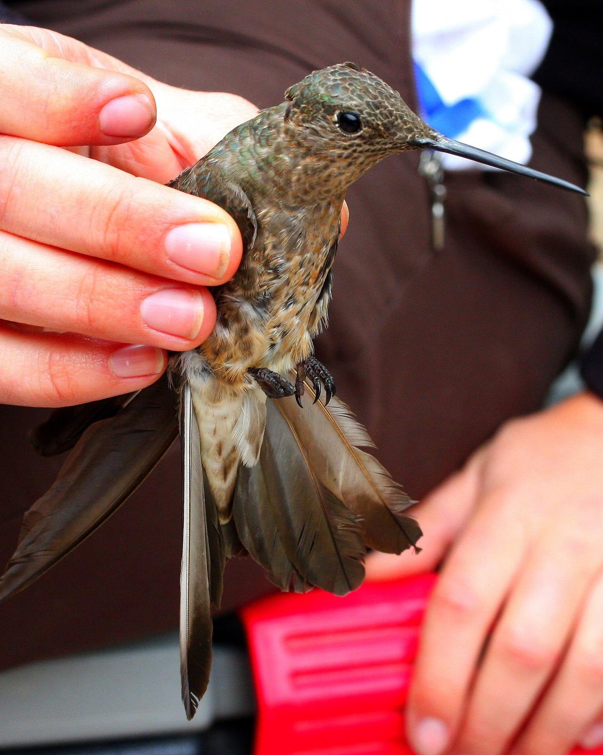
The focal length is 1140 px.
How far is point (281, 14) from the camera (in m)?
0.31
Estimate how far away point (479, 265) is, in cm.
34.1
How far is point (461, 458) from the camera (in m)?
0.35
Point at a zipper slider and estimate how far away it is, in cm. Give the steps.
Position in the image: (436, 194)
Endpoints: (430, 150), (441, 251)
Span in the image = √((441 - 430)² + (251 - 150)²) = 102 px
True span ≈ 2.8 cm
Depth = focal length · true span / span in the image = 1140 · 2.8 / 102 = 31.3 cm
